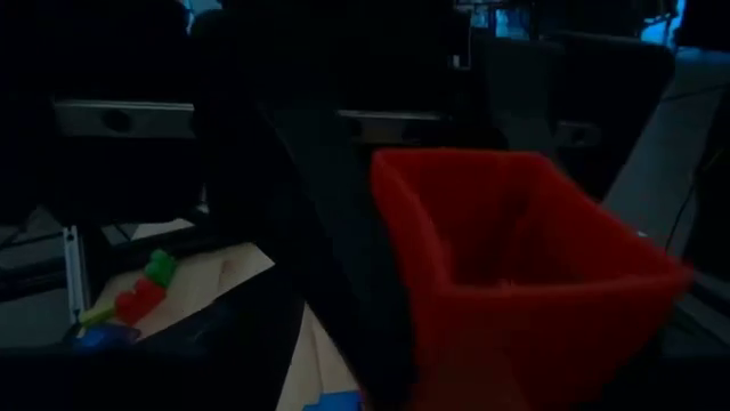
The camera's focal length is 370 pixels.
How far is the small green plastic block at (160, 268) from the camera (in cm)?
62.9
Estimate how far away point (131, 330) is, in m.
0.51
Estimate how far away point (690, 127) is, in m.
2.69
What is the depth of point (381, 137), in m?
0.11
